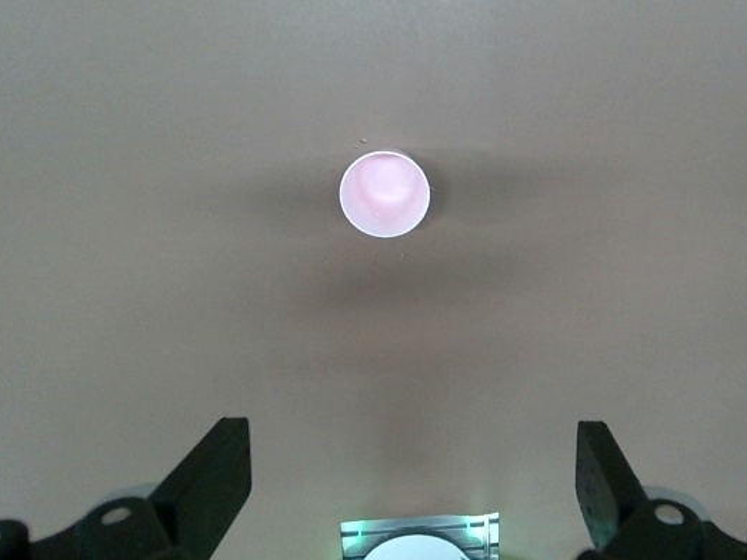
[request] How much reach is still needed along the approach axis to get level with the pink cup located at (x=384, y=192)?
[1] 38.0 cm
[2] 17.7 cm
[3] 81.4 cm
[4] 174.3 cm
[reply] 1
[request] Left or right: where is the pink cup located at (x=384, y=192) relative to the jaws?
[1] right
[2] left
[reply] 2
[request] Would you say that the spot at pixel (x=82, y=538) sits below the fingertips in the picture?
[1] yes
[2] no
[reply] 1
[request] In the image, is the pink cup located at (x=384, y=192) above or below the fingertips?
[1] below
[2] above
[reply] 2
